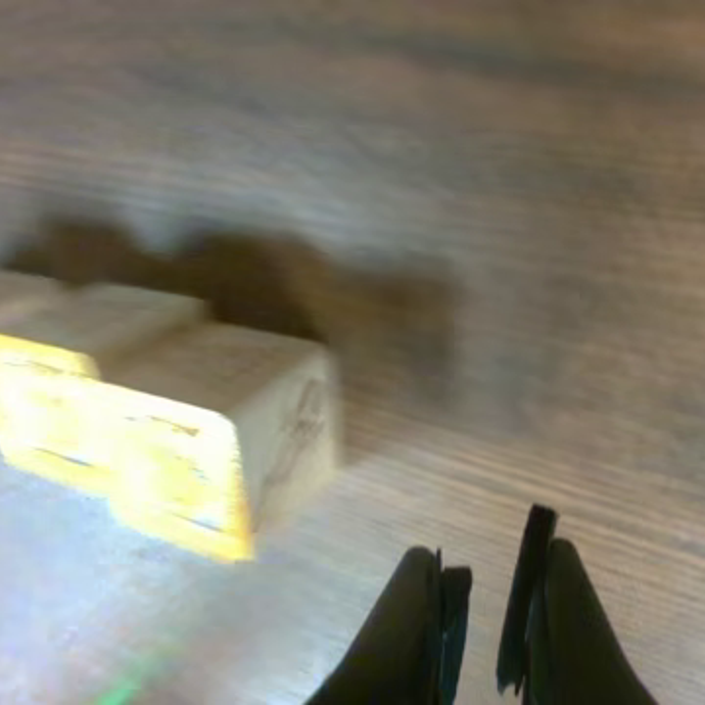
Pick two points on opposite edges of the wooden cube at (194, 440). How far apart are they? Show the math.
Actual size ≈ 4.0 cm
Edges: (117, 439), (338, 443)
Size in the image = √((338 − 117)² + (443 − 439)²) = 221 px
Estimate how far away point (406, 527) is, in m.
0.13
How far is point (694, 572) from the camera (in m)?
0.10
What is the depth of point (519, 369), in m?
0.10
